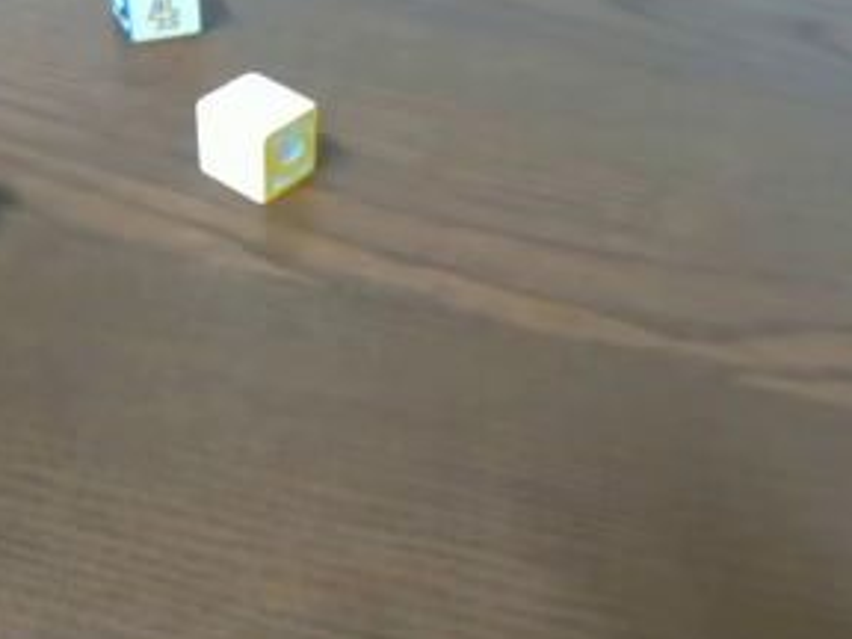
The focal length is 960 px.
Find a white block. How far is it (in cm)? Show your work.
Pixel: (255, 113)
Endpoints: (195, 106), (312, 165)
Size in the image = √((312 − 195)² + (165 − 106)²) = 131 px
Real size ≈ 4.4 cm
Distance = focal length × real size / size in the image = 960 × 4.4 / 131 = 32.2 cm
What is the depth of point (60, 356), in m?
0.285
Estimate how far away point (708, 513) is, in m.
0.277
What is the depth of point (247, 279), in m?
0.317
